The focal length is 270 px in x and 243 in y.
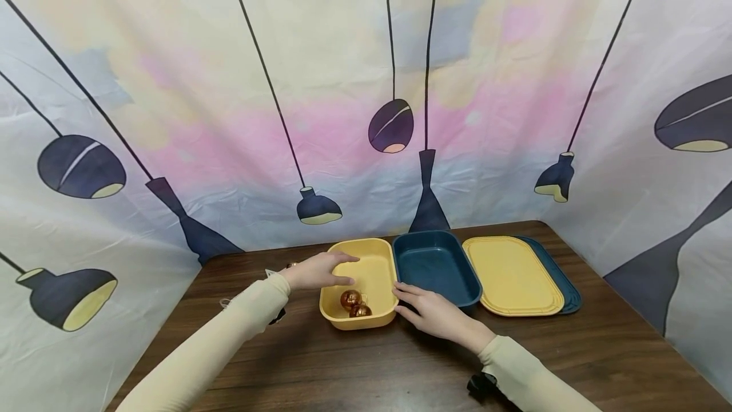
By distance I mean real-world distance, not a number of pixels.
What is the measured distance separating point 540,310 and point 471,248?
0.680 ft

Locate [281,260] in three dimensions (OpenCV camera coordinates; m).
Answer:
(-0.282, 0.185, 0.817)

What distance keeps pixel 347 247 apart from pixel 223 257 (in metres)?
0.408

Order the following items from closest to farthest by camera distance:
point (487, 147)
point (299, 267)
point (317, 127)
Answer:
point (299, 267) → point (317, 127) → point (487, 147)

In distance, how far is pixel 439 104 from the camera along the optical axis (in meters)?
0.557

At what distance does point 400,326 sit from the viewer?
54.9cm

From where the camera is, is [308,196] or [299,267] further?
[308,196]

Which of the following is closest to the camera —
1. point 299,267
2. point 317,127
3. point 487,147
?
point 299,267

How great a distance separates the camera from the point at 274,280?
1.435 ft

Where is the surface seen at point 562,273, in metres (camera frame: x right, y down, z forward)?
(0.421, 0.170, 0.602)

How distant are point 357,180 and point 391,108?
19.9 cm

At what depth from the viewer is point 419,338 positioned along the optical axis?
51.8 cm

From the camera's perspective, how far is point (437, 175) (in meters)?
0.670

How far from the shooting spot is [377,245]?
70.1 cm

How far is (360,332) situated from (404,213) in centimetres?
34.1

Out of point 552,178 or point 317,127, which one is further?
point 552,178

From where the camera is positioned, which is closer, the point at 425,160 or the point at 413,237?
the point at 425,160

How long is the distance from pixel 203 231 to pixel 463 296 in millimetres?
669

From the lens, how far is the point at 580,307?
0.536 meters

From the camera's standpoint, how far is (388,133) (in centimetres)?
57.8

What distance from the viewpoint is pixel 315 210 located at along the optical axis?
0.694 m

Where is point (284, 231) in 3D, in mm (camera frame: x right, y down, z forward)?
(-252, 82, 750)

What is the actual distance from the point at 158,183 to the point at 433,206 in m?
0.648
